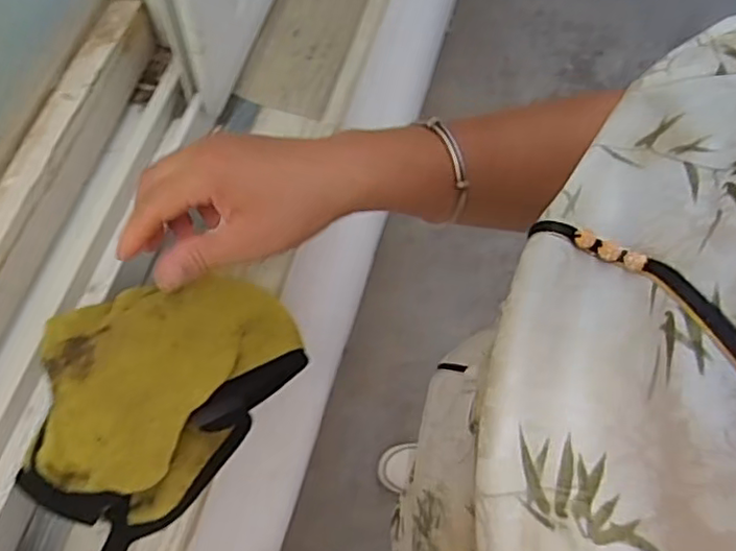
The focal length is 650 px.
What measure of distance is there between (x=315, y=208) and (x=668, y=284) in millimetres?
170

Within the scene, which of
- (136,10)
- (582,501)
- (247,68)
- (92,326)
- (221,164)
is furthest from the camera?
(247,68)

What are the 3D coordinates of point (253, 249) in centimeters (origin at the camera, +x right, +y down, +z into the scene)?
(-6.2, -1.4, 34.2)

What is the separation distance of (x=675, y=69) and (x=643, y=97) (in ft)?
0.055

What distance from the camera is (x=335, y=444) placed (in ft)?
4.266

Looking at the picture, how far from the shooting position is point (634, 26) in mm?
1860

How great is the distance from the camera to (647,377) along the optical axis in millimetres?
259

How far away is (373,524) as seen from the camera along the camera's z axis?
1343 mm

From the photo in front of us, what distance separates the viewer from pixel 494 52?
1.611 metres

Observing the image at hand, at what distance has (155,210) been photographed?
339mm

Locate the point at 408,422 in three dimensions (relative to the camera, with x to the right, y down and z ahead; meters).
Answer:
(0.078, 0.298, 1.373)

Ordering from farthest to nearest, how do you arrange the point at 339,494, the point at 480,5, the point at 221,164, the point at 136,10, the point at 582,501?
the point at 480,5 > the point at 339,494 > the point at 136,10 > the point at 221,164 > the point at 582,501

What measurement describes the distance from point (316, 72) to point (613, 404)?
1.236ft

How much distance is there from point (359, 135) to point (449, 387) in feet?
0.589

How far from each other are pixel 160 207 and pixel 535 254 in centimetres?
19.2

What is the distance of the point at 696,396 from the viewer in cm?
23.2

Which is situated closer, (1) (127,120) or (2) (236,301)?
(2) (236,301)

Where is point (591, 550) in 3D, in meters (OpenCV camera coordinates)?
(0.077, 0.096, 0.248)

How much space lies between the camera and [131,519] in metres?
0.397

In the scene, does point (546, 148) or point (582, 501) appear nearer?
point (582, 501)

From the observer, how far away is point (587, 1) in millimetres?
1820

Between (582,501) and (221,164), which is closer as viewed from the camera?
(582,501)
